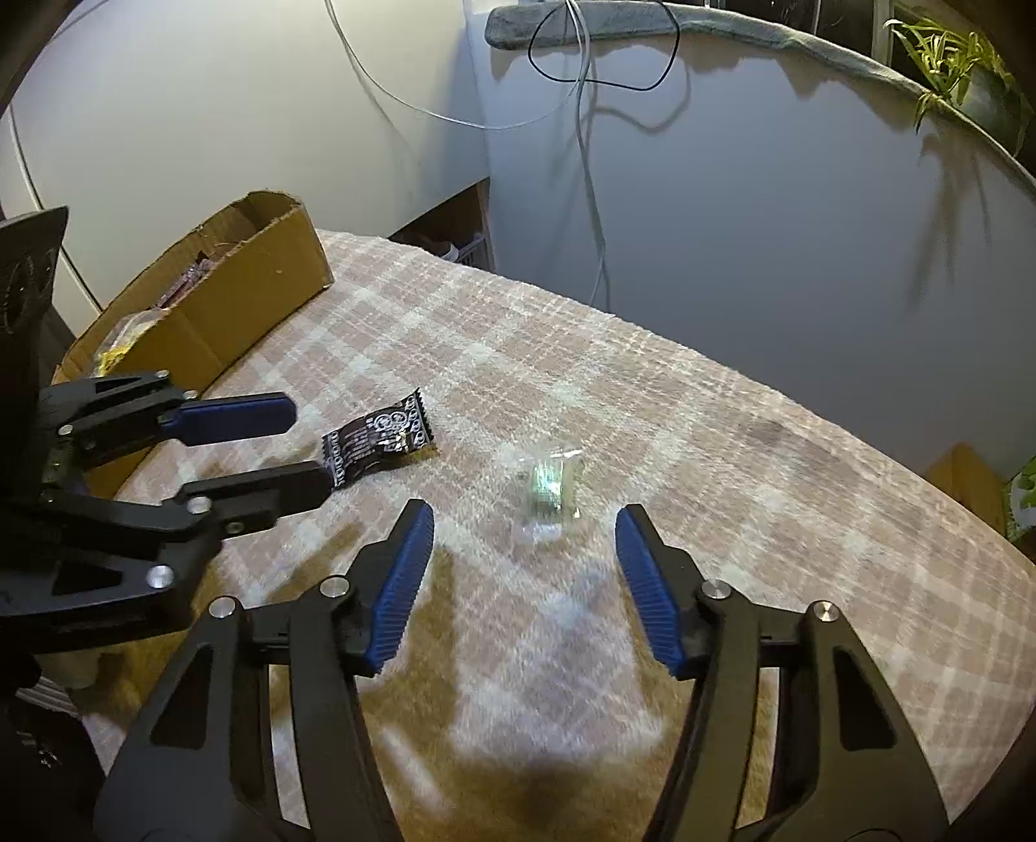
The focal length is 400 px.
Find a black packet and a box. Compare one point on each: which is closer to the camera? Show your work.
Black packet: pixel (375, 440), depth ≈ 15.7 cm
Box: pixel (264, 247), depth ≈ 19.0 cm
Compare the depths: 15.7 < 19.0
Closer to the camera: black packet
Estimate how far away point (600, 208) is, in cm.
56.6
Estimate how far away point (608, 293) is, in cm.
68.4
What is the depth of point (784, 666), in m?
0.06
